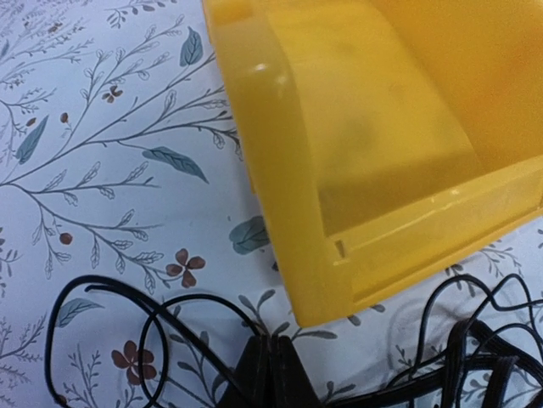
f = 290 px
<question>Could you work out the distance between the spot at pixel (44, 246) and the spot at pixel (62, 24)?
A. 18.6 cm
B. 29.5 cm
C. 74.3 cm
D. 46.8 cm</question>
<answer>A</answer>
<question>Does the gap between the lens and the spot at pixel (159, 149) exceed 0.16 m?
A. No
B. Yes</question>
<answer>A</answer>
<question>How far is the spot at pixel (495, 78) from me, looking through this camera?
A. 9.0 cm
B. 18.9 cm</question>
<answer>A</answer>
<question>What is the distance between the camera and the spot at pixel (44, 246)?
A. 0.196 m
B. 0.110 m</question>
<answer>B</answer>
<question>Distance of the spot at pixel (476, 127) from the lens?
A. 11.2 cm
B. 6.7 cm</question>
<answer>A</answer>
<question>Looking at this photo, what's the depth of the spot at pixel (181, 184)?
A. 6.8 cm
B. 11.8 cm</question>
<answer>B</answer>
